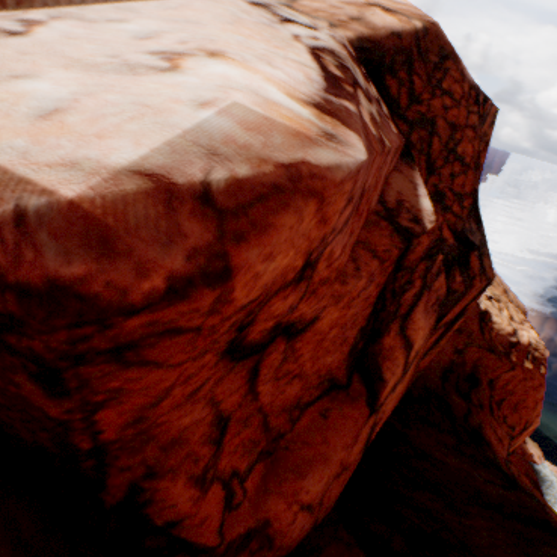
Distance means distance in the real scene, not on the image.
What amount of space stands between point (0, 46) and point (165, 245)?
11.5 ft

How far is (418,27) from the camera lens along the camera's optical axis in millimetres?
9491

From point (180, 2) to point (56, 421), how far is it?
19.6ft

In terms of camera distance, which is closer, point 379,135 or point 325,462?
point 379,135

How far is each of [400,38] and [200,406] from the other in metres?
7.72

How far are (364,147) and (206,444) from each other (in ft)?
11.8

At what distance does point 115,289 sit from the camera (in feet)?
10.1

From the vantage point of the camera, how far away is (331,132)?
4.54 m

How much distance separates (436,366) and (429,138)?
7.87 m

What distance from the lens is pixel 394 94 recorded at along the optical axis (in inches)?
342

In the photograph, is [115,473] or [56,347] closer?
[56,347]

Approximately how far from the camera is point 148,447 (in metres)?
4.78

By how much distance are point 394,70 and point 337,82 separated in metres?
3.51

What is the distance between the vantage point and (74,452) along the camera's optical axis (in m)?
4.25

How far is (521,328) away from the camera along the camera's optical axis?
1807 centimetres

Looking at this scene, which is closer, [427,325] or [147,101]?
[147,101]

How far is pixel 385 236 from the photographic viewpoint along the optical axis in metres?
6.98

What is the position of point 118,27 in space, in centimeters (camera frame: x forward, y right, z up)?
(551, -195, 307)

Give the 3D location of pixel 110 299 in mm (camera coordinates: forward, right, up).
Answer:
(3082, -1108, -136)

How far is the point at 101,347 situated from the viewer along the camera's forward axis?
11.1 ft

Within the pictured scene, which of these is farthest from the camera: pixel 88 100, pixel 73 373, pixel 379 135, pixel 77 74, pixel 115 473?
pixel 379 135

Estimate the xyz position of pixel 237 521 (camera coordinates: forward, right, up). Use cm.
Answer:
(600, -52, -290)

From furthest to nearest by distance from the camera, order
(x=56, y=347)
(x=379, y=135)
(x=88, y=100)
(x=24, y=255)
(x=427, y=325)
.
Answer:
(x=427, y=325) → (x=379, y=135) → (x=88, y=100) → (x=56, y=347) → (x=24, y=255)
